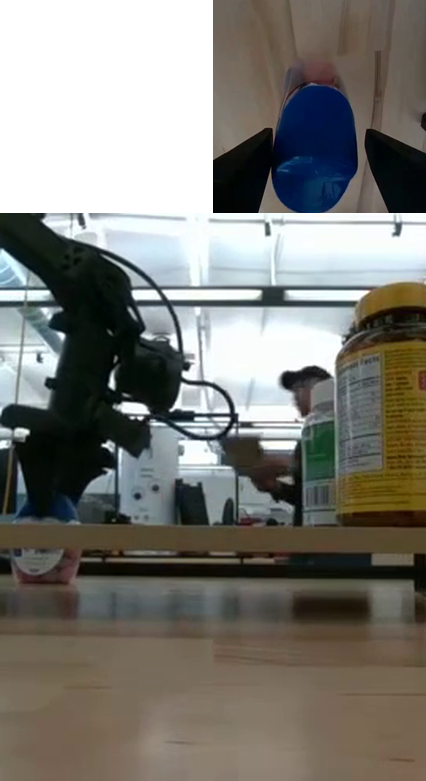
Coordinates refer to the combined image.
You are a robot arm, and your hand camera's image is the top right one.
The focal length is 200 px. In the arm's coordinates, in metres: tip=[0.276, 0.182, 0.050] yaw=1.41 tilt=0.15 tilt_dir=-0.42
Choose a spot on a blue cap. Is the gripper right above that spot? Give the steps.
Blue cap: pixel (316, 152)
Where the gripper would land: (323, 139)
Offset right in the picture ≈ -0.004 m
Offset up in the picture ≈ 0.011 m (measured in the arm's xy plane; from this camera angle, the point appears below the landing spot)
Picture right, in the arm's axes = (cos(yaw), sin(yaw)) = (cos(1.41), sin(1.41)) = (0.160, 0.987)
Picture up, in the arm's axes = (-sin(yaw), cos(yaw)) = (-0.987, 0.160)
Move = offset right * picture right + offset up * picture up = -0.004 * (0.160, 0.987) + 0.011 * (-0.987, 0.160) = (-0.011, -0.002) m
Target = tip + move = (0.276, 0.182) + (-0.011, -0.002) = (0.265, 0.180) m
Length of the move = sqrt((-0.011)^2 + (-0.002)^2) = 0.011 m
Lined up (within 0.02 m)? 0.011 < 0.02, so yes
